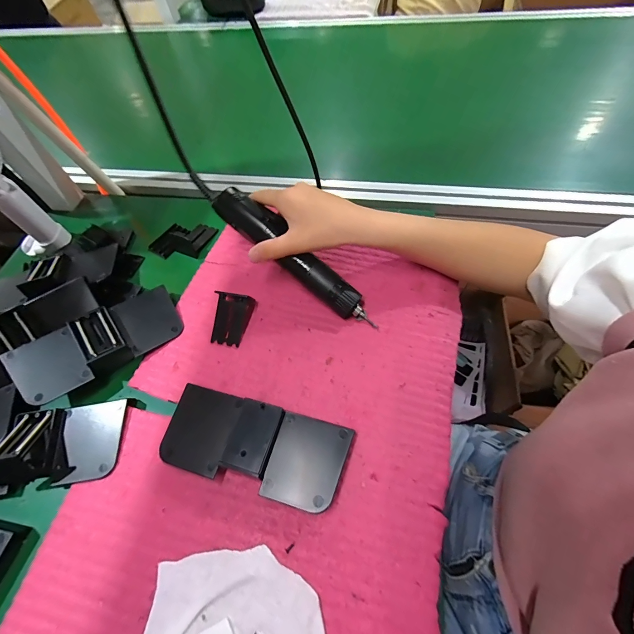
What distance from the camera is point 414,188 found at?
1.547ft

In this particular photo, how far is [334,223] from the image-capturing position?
1.052ft

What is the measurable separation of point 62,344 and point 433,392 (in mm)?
380

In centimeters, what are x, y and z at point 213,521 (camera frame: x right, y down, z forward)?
(-8.7, 17.3, 27.3)

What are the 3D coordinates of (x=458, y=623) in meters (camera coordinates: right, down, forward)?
(0.162, 0.351, 0.370)

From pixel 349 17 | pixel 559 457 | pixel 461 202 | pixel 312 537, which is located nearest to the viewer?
pixel 559 457

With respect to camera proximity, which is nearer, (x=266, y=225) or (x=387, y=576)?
(x=387, y=576)

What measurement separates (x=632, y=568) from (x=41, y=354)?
0.485m

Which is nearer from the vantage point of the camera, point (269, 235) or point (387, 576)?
point (387, 576)

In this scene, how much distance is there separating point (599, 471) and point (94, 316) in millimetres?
457

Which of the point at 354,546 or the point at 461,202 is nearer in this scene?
the point at 354,546

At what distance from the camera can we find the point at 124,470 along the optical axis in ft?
0.981

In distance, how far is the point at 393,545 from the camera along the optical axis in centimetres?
25.3

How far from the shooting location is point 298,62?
2.528 feet

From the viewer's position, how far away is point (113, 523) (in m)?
0.279

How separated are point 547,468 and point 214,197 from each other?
404 millimetres

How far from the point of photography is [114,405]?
32.5 cm

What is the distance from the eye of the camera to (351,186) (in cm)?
48.9

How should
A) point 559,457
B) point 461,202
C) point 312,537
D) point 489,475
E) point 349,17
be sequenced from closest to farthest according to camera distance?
point 559,457
point 312,537
point 489,475
point 461,202
point 349,17

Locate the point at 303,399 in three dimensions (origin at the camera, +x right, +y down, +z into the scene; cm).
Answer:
(-1.3, 8.1, 31.7)

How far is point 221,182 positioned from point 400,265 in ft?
1.069

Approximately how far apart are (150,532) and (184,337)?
7.29 inches

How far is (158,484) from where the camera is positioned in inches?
11.36
